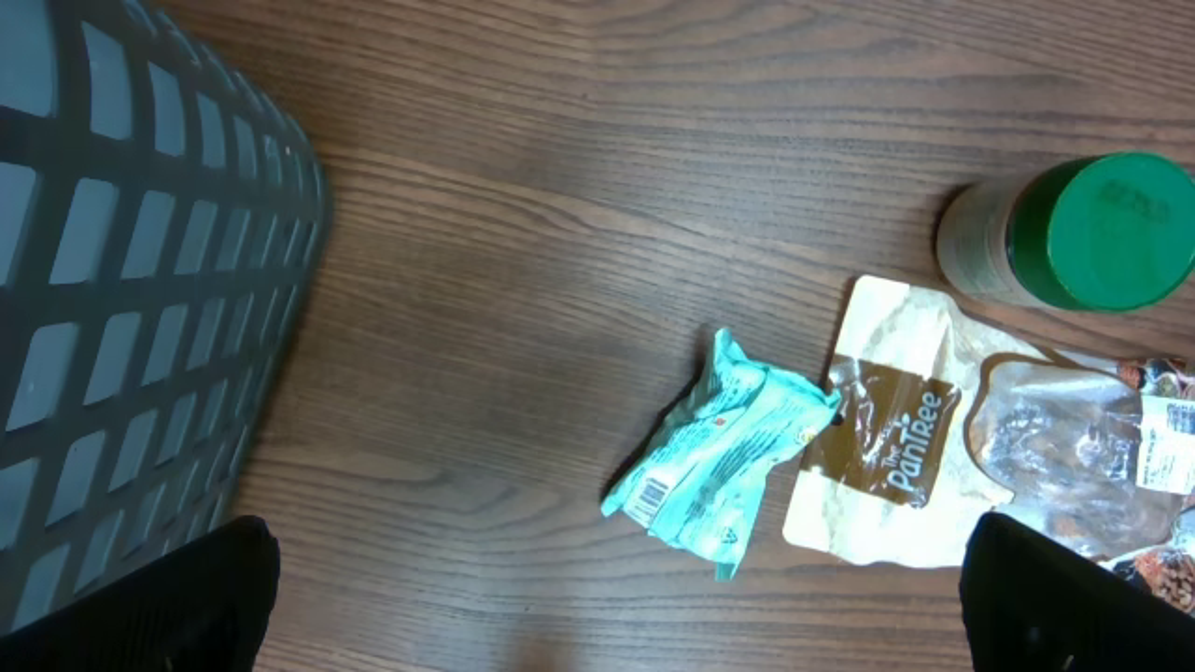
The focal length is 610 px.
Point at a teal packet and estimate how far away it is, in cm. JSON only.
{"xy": [753, 413], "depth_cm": 30.8}
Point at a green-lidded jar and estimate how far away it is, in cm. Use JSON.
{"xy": [1068, 239], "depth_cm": 24.7}
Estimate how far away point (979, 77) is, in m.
0.32
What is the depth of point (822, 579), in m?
0.35
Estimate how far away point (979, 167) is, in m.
0.32
